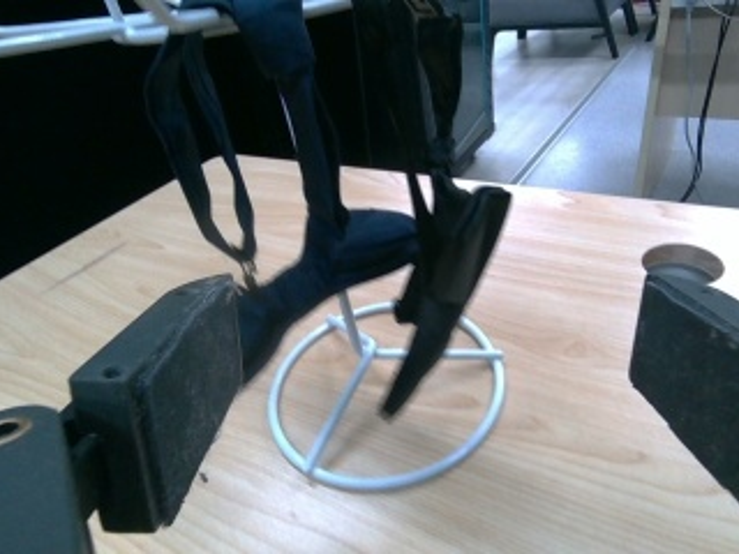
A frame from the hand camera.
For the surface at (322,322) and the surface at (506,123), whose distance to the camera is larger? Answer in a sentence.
The surface at (506,123), it's more distant.
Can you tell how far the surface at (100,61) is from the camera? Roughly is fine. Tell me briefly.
Close to 0.9 m.
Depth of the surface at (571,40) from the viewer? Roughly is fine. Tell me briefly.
Looks like 3.2 m.
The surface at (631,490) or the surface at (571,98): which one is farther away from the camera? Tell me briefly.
The surface at (571,98), I'd say.
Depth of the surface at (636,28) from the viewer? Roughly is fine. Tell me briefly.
Roughly 3.0 m from the viewpoint.
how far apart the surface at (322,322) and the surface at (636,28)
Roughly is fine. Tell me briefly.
~3.5 m
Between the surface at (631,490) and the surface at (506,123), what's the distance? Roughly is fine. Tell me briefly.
About 2.2 m.
